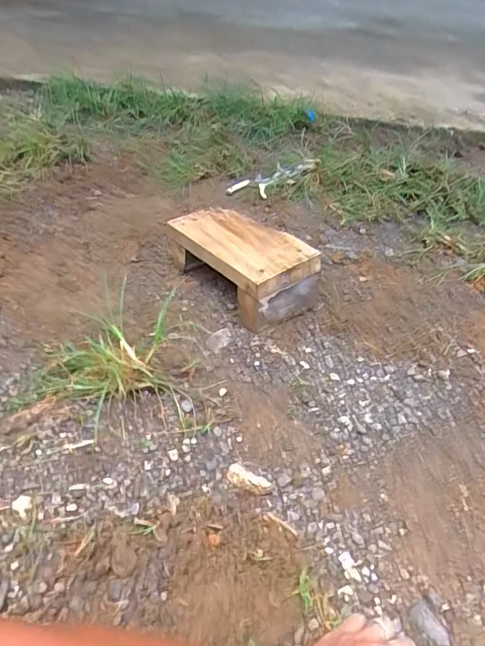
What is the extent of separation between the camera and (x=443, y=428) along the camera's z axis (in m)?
0.68

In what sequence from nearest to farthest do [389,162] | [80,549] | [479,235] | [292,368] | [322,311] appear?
[80,549], [292,368], [322,311], [479,235], [389,162]

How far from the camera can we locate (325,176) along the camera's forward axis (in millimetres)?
1308

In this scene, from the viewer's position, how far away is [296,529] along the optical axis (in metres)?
0.55

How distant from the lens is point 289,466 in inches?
24.45

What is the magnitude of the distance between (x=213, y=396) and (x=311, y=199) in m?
0.72

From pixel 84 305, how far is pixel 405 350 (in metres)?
0.57

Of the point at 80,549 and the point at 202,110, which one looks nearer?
the point at 80,549

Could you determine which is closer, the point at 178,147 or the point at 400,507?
the point at 400,507

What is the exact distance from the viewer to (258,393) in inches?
28.42

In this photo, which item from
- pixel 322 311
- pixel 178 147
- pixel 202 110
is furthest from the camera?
pixel 202 110

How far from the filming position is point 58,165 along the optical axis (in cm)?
132.3

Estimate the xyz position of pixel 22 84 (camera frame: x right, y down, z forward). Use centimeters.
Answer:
(-87.6, -94.7, 191.1)

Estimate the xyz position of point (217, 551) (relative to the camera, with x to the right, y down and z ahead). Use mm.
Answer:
(-27, 251, 527)

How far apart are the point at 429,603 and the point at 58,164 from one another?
1.31 metres

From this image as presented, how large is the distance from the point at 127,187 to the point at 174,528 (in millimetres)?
976

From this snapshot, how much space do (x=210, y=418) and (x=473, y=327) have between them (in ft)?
1.69

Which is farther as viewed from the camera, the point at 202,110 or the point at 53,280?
the point at 202,110

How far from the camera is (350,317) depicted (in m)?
0.88

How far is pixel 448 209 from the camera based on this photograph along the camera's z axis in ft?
3.81

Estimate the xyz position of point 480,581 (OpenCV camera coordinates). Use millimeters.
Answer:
(254, 275, 511)

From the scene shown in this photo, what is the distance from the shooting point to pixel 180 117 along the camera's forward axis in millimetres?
1652

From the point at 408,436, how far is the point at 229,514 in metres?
0.28
